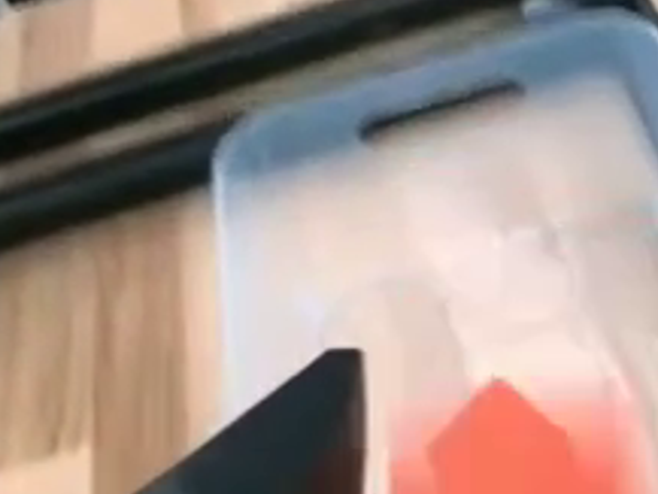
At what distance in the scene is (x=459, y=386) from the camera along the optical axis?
0.302m

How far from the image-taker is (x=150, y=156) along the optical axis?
403mm

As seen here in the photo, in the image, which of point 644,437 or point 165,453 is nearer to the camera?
point 644,437

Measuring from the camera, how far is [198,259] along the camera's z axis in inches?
14.91

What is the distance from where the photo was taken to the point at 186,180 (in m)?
0.401

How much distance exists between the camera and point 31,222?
403mm

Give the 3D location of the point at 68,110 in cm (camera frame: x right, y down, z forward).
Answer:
(-10.8, -5.7, 42.2)

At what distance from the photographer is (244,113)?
15.68 inches

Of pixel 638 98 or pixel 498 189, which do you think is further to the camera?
pixel 498 189

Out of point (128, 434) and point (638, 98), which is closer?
point (638, 98)

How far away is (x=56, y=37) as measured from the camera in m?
0.488

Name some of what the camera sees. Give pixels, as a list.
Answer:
- clear bin [620,101]

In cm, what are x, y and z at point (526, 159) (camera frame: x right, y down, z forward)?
(7.0, -3.1, 33.7)

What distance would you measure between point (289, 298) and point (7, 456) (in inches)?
4.31

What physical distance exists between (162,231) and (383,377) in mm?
126

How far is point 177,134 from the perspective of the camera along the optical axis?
1.325ft

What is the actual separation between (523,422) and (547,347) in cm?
5.7
